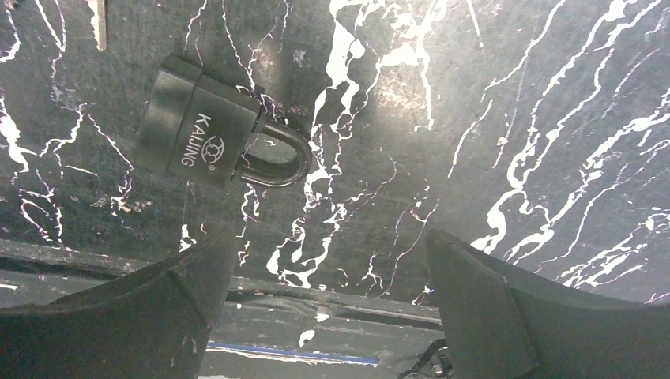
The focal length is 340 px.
Is the black padlock farther from the left or right edge of the photo? right
If the photo is trimmed a little at a time from the top, which of the key at <101, 23> or the black padlock gets cut off first? the key
If fog creeps into the image from the top edge, which of the black padlock or the key at <101, 23> is swallowed first? the key
